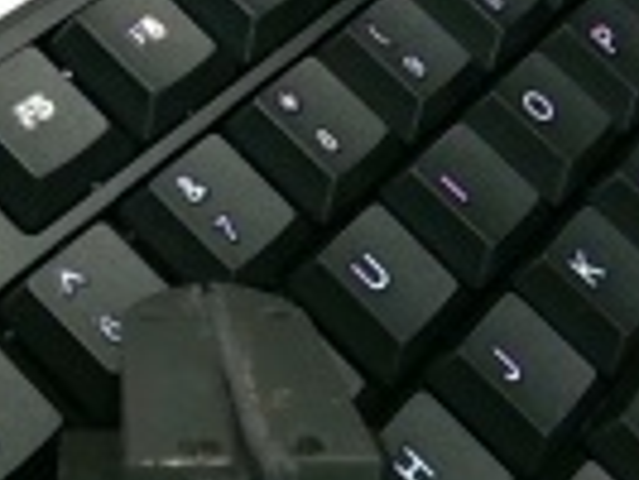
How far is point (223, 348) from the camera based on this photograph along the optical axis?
0.088 metres

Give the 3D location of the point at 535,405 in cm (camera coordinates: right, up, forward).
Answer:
(2.4, -1.9, 12.5)

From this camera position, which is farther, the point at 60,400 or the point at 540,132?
the point at 540,132

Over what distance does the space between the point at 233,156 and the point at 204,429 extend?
0.172 feet

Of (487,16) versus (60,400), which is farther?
(487,16)

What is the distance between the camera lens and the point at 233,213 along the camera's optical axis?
0.120 meters

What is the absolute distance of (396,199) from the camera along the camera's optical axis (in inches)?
5.17

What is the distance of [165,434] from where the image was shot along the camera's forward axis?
0.076 meters

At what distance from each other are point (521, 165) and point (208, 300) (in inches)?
2.37

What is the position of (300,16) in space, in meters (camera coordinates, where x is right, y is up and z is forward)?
(-0.003, 0.029, 0.141)

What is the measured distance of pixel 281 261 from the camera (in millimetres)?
124

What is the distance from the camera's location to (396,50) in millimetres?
142

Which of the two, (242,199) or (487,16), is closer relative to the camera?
(242,199)

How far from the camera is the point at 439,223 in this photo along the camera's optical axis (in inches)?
5.21

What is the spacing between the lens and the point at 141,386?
8.1 centimetres

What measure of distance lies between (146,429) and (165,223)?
0.044 m

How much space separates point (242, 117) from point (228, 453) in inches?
2.39

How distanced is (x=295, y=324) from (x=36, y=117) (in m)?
0.044

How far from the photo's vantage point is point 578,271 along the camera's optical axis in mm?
137

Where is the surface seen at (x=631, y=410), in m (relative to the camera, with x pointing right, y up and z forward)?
(0.036, -0.020, 0.131)
